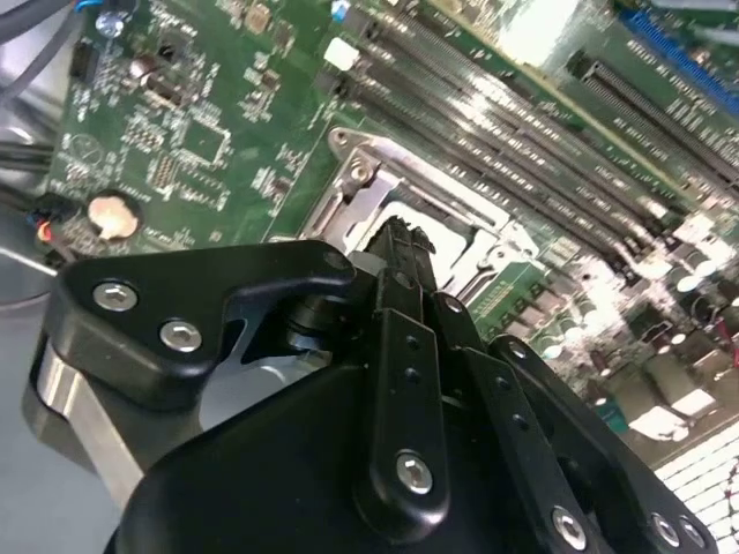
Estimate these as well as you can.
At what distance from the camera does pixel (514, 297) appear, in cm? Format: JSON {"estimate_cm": 21.4}
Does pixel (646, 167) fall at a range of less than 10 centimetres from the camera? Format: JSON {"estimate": false}
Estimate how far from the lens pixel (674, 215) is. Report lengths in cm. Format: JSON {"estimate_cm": 18.3}
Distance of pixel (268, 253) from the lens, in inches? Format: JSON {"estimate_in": 4.0}
